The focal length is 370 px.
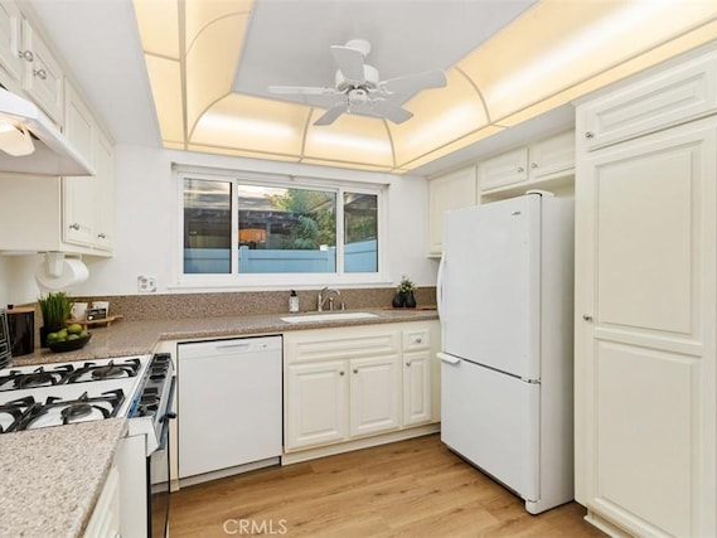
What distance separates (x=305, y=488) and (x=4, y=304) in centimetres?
182

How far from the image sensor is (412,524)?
6.19 feet

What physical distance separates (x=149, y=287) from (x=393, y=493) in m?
2.07

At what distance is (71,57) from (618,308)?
2.60 metres

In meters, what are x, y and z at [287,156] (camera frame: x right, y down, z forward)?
(-0.55, -0.88, 2.92)

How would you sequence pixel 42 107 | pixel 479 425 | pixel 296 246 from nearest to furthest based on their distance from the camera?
1. pixel 42 107
2. pixel 479 425
3. pixel 296 246

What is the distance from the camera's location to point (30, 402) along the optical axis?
43.7 inches

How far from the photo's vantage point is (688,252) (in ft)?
4.99

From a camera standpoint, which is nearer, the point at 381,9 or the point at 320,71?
the point at 381,9

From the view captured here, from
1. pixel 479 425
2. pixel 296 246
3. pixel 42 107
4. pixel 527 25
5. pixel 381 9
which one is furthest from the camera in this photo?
pixel 296 246

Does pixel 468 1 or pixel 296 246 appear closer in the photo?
pixel 468 1

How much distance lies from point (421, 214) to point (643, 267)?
81.9 inches

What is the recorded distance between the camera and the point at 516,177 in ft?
8.56

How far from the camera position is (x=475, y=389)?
92.5 inches

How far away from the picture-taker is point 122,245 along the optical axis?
2.53 meters

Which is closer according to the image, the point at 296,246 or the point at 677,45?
the point at 677,45

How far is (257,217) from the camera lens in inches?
121

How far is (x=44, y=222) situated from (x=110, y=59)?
0.72 metres

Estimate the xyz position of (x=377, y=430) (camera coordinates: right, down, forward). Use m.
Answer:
(0.13, 1.14, 2.65)

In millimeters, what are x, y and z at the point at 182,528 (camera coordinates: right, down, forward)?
(-870, 1279, 1823)

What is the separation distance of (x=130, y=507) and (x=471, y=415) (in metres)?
1.93

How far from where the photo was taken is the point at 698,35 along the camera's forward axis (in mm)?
1548

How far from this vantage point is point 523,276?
6.59 feet
